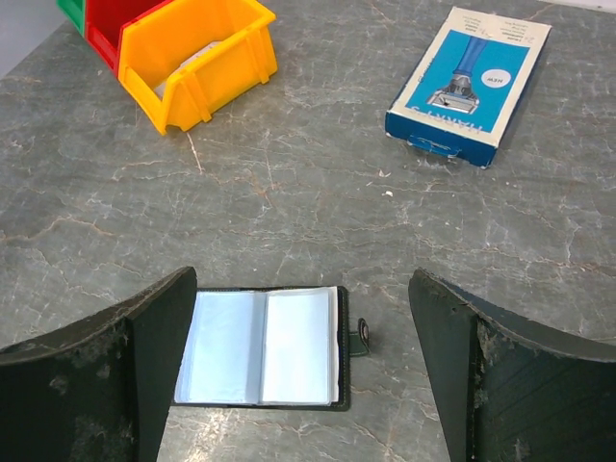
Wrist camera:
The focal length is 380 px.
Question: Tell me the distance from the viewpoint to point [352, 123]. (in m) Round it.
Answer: Approx. 0.43 m.

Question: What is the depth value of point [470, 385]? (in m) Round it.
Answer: Approx. 0.10 m.

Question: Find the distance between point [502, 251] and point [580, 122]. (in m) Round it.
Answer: Approx. 0.18 m.

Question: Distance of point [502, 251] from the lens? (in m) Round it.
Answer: Approx. 0.34 m.

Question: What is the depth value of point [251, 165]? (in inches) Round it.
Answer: Approx. 17 in.

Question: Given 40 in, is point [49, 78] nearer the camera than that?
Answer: Yes.

